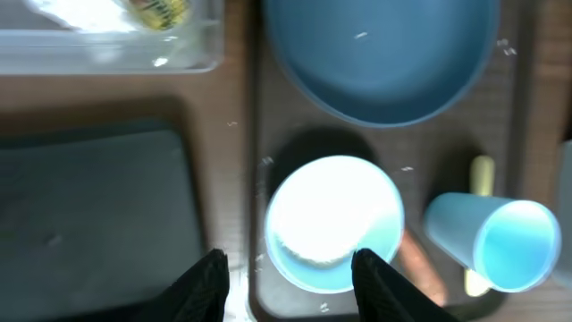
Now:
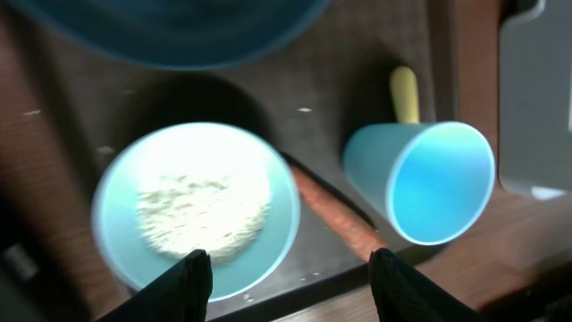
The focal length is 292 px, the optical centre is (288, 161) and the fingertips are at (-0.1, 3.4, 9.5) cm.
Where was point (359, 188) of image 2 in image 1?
[441, 237]
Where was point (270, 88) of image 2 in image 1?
[388, 147]
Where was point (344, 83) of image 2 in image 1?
[438, 157]
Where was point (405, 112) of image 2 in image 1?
[480, 189]
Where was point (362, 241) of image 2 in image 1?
[431, 281]
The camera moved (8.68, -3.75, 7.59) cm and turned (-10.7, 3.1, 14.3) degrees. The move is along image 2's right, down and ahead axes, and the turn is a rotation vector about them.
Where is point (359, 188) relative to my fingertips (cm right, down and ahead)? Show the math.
Match in image 1: (441, 237)
Lens distortion: small
With the camera's turn undone = (441, 237) rotated by (10.7, -3.1, -14.3) degrees = (426, 144)
Parallax in x = 426 - 359 = 67 px
Pixels from centre = 426 - 288 = 138 px
Depth = (focal length × move right - pixels from centre × move ahead) / parallax = (292 × 8.68 - 138 × 7.59) / 67 = (2534.56 - 1047.42) / 67 = 1487.14 / 67 = 22.2 cm
Right of the camera = (x - centre x) × depth / focal length = (359 - 288) × 22.2 / 292 = 5.4 cm
Down from the camera = (y - centre y) × depth / focal length = (188 - 161) × 22.2 / 292 = 2.1 cm
Offset = (right, down, depth) - fingertips = (5.4, 2.1, 22.2) - (-0.1, 3.4, 9.5) = (5.5, -1.3, 12.7) cm
Is that point where the fingertips would close? no
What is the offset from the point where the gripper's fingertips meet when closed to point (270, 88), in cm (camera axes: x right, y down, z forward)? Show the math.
Match in image 1: (388, 147)
Lens distortion: small
With the camera's turn undone = (388, 147) rotated by (10.7, -3.1, -14.3) degrees = (360, 69)
Parallax in x = 360 - 270 = 90 px
Pixels from centre = 360 - 288 = 72 px
Depth = (focal length × move right - pixels from centre × move ahead) / parallax = (292 × 8.68 - 72 × 7.59) / 90 = (2534.56 - 546.48) / 90 = 1988.08 / 90 = 22.1 cm
Right of the camera = (x - centre x) × depth / focal length = (270 - 288) × 22.1 / 292 = -1.4 cm
Down from the camera = (y - centre y) × depth / focal length = (88 - 161) × 22.1 / 292 = -5.5 cm
Offset = (right, down, depth) - fingertips = (-1.4, -5.5, 22.1) - (-0.1, 3.4, 9.5) = (-1.3, -8.9, 12.6) cm
Is that point where the fingertips would close? no
